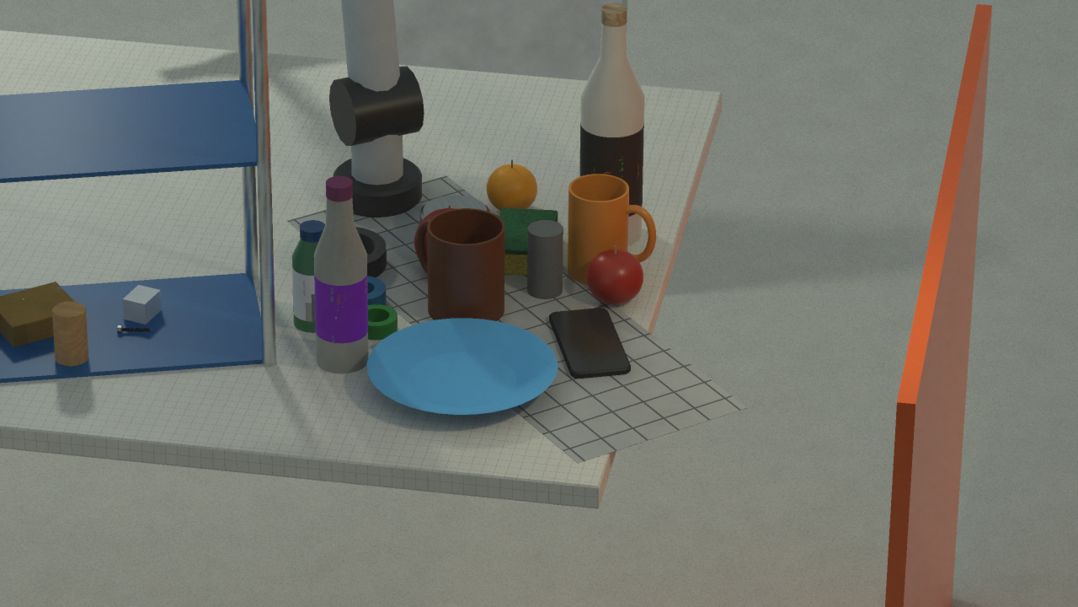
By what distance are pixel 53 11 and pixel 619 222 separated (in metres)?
2.621

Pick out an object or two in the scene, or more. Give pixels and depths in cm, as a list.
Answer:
- cylinder (545, 259): 485.2 cm

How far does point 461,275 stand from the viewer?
4782 mm

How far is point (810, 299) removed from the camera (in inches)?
252.24

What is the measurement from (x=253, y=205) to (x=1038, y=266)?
1.983 m

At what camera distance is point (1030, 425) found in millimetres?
6085

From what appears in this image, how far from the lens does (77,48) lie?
5.455 meters

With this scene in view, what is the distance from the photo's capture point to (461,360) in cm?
474.5

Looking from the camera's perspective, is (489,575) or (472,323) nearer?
(472,323)

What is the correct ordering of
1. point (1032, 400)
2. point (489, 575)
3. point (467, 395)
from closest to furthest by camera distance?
point (467, 395) < point (489, 575) < point (1032, 400)

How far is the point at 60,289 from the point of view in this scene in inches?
189.95

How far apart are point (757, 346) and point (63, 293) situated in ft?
5.620

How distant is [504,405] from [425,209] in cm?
44.0

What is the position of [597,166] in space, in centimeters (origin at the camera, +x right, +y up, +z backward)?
(7.0, 16.3, -493.9)

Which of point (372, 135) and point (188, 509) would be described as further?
point (188, 509)

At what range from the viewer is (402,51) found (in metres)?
6.254

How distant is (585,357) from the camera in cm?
474.4

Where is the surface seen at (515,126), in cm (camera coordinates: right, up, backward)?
(-2.9, 22.4, -526.7)
